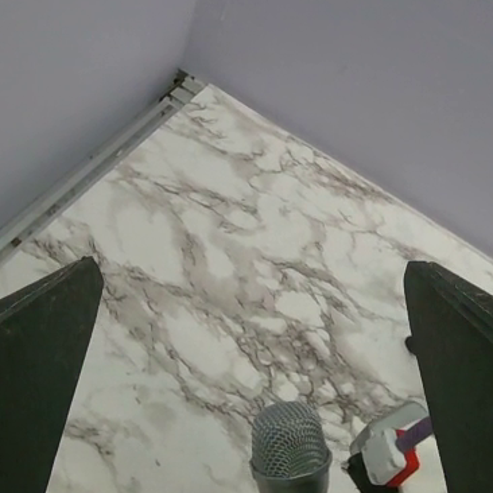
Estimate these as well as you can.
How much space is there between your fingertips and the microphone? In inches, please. 7.7
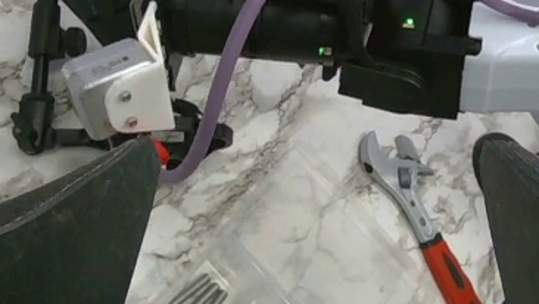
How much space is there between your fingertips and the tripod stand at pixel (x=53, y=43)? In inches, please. 12.7
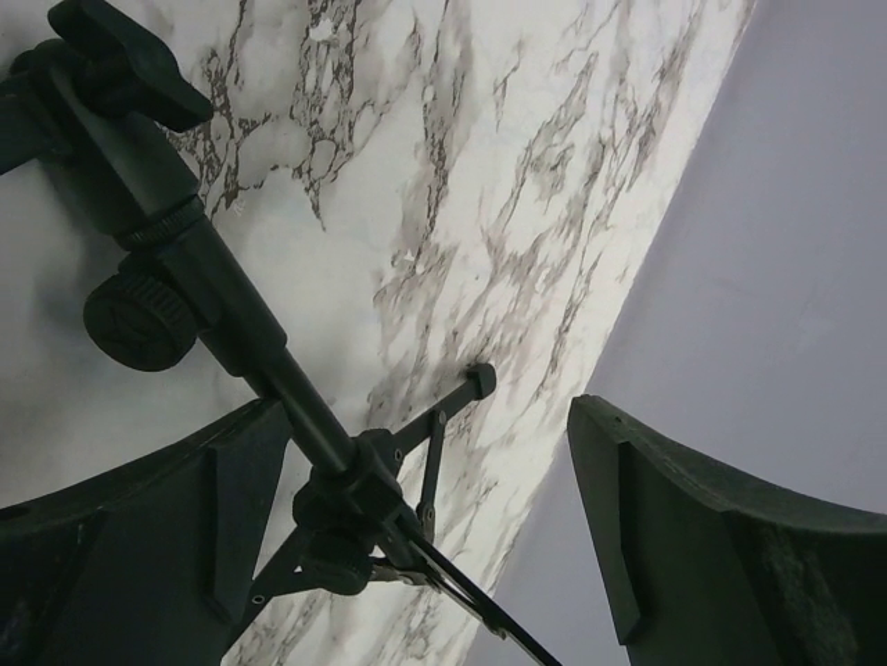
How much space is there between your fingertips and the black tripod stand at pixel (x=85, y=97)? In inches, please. 4.0
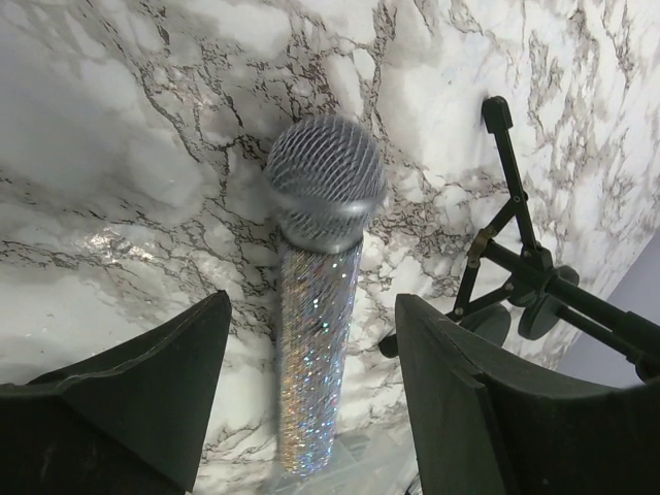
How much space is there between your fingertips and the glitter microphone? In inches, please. 1.9
